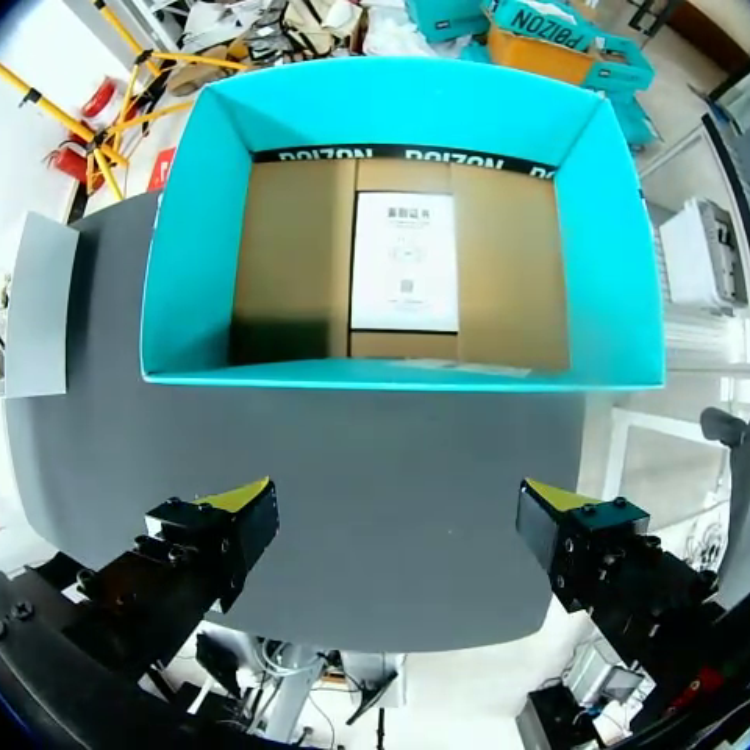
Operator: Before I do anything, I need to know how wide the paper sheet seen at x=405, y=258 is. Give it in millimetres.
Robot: Maybe 111 mm.
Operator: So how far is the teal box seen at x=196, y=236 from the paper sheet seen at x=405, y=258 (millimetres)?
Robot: Approximately 220 mm.
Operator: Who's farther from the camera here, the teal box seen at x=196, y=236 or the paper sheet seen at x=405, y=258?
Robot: The paper sheet sits farther back.
